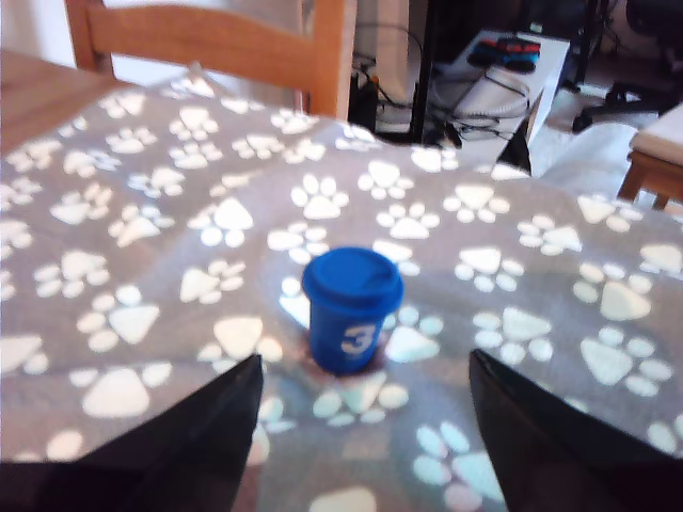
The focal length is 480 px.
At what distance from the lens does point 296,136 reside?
331 millimetres

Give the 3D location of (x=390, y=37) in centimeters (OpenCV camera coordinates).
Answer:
(11.2, -49.3, 109.7)

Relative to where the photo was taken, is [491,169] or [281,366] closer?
[281,366]

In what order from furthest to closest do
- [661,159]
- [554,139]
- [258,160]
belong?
[554,139] → [661,159] → [258,160]

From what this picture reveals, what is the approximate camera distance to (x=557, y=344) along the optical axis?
7.73 inches

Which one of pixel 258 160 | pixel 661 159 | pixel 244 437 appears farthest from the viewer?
pixel 661 159

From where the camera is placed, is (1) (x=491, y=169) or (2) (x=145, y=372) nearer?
(2) (x=145, y=372)

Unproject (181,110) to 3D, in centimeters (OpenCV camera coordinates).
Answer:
(-11.3, -10.5, 34.8)

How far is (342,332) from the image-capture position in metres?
0.17

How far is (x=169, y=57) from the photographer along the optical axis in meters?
0.50

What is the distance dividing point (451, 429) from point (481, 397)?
2.02 inches

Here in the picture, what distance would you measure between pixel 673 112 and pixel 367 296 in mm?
989

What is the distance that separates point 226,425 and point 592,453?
0.07 metres

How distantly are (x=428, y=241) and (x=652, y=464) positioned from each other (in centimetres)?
18.8

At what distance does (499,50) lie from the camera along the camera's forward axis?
1.32 metres

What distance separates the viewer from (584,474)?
77 mm

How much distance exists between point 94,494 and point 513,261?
20.9 centimetres

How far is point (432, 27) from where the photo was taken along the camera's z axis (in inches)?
30.21

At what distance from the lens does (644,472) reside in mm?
64

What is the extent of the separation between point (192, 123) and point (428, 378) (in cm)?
25.1

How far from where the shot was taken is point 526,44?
1357 mm

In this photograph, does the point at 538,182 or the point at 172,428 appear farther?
the point at 538,182

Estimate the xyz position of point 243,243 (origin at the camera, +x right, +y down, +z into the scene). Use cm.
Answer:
(-4.8, -0.6, 24.4)
